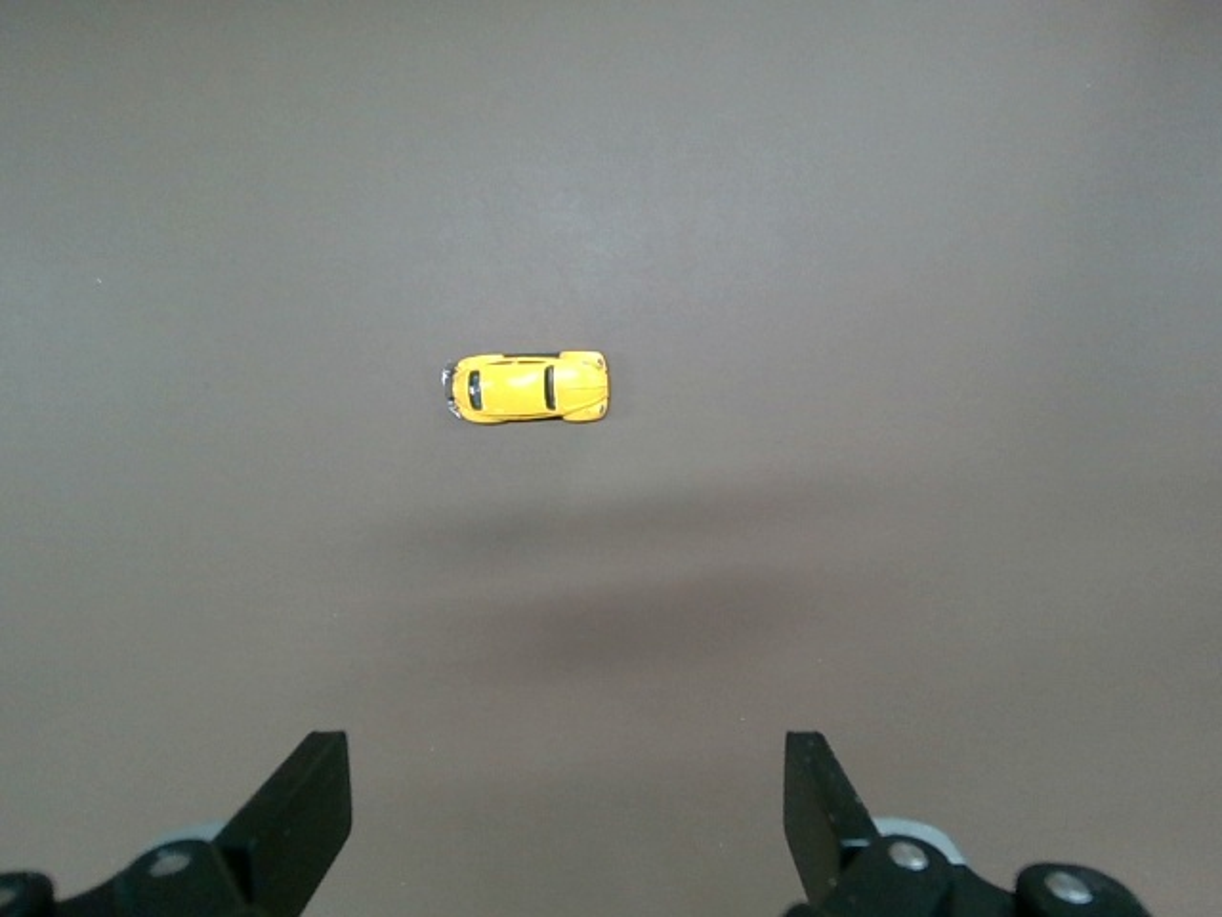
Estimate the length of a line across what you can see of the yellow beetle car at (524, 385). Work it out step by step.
True size ≈ 4.3 cm
Edge pixels: (524, 355), (526, 419)
Size in the image = √((526 − 524)² + (419 − 355)²) = 64 px
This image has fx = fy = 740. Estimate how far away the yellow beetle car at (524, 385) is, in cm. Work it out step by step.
Depth = focal length × true size / size in the image = 740 × 4.3 / 64 = 49.7 cm
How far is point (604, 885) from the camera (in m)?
0.581
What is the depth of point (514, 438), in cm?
52.7
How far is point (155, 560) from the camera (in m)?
0.541
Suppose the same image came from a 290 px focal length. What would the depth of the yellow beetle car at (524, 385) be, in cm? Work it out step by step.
Depth = focal length × true size / size in the image = 290 × 4.3 / 64 = 19.5 cm
